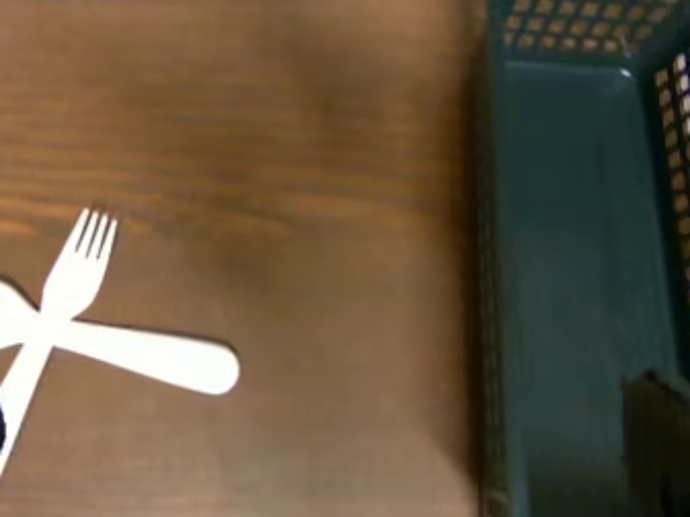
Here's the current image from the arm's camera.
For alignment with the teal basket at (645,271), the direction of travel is right.
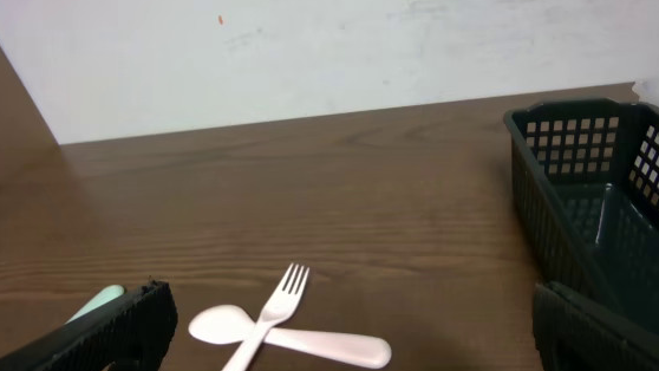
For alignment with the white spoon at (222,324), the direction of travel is left.
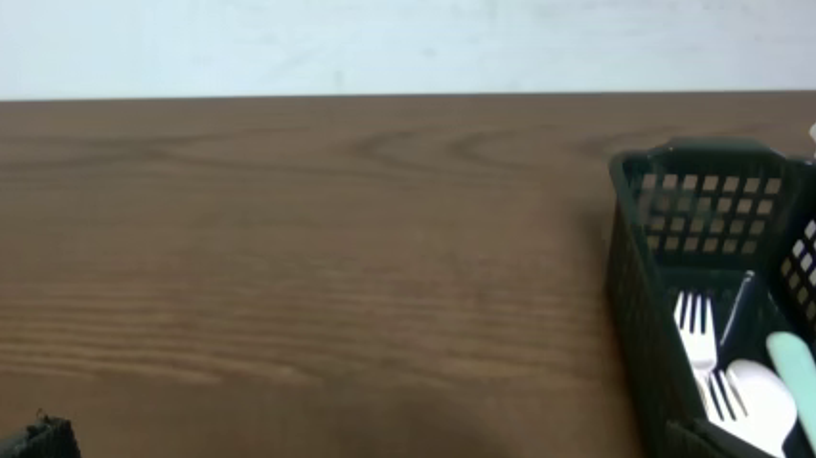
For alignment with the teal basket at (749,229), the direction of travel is right.
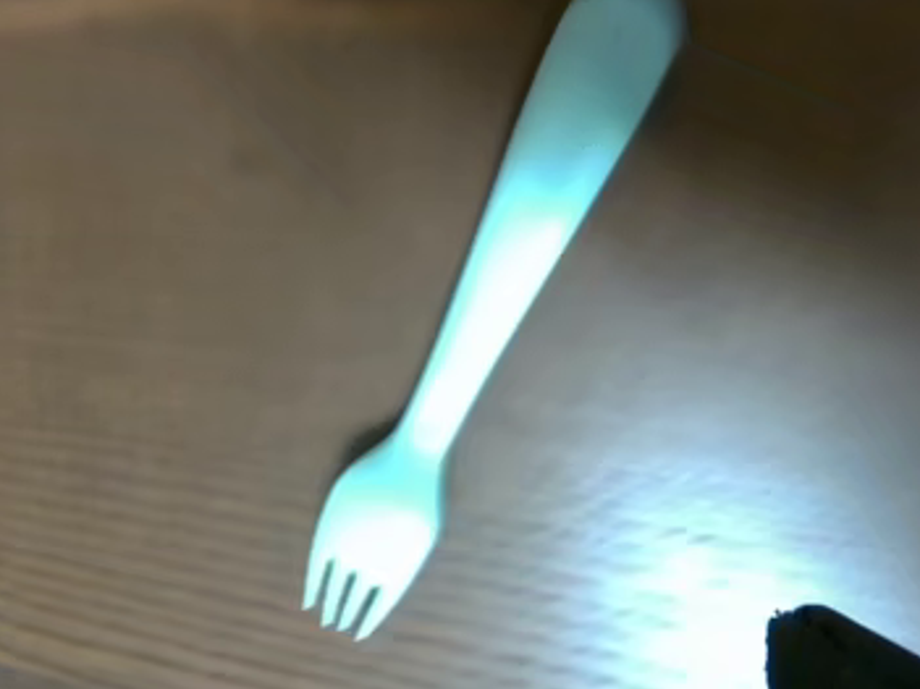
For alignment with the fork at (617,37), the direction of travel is right.
